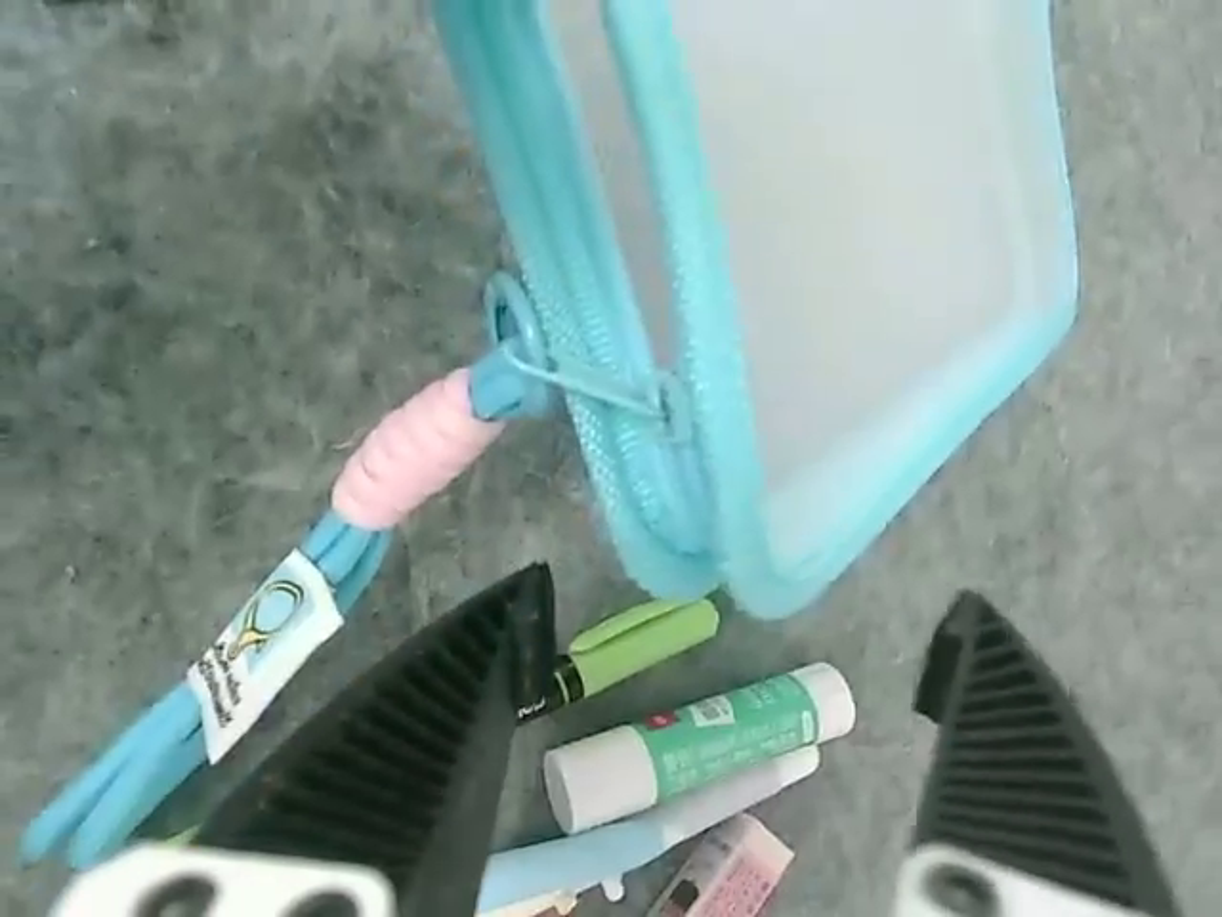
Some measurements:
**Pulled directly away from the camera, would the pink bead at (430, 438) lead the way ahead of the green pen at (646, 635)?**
No

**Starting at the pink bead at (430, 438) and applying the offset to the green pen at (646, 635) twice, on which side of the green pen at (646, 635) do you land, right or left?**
Right

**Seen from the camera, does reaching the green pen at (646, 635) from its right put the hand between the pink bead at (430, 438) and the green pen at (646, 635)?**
No

